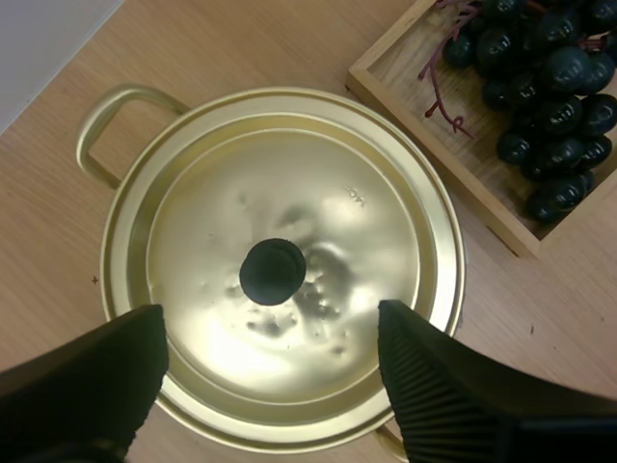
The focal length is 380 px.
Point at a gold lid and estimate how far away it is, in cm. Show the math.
Pixel: (289, 183)
Endpoints: (170, 414), (386, 122)
Apparent span = √((386 - 170)² + (414 - 122)²) = 363 px
Real span ≈ 17.1 cm
Depth = focal length · real span / apparent span = 380 · 17.1 / 363 = 17.9 cm
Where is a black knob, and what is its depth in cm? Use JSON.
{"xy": [274, 272], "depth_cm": 15.0}
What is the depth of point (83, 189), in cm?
25.7
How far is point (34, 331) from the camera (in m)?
0.260
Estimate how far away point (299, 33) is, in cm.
25.0
